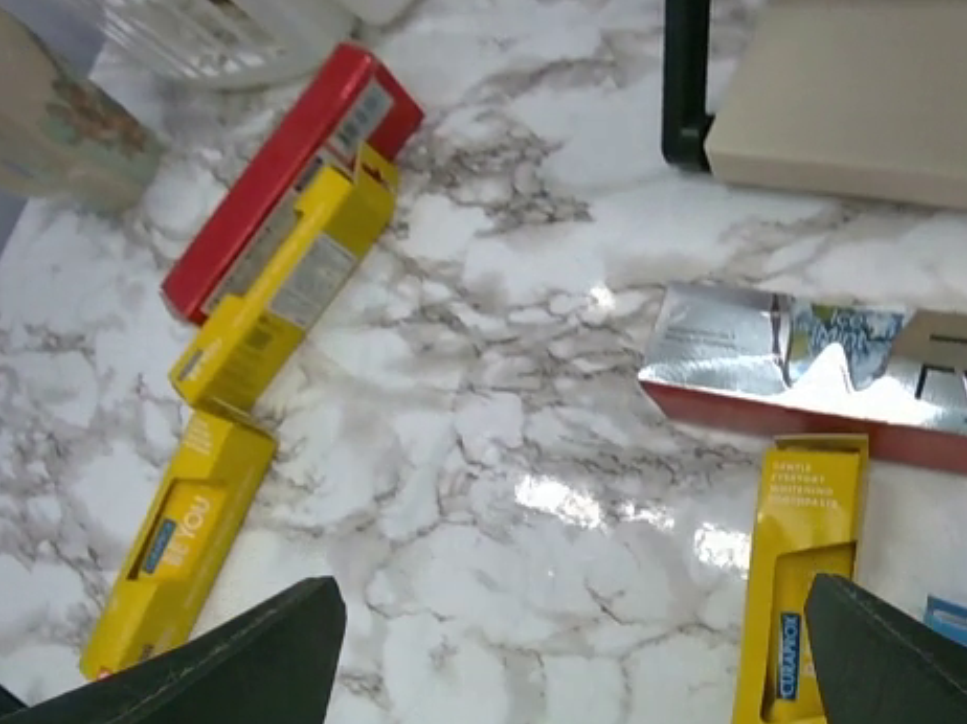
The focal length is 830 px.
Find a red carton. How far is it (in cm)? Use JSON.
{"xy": [354, 103], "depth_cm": 46.9}
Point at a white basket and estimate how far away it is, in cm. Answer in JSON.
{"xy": [225, 32], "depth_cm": 51.9}
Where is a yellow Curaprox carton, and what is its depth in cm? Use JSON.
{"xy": [815, 476], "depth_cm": 30.7}
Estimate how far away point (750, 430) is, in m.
0.354
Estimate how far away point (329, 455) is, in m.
0.461
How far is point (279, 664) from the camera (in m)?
0.121
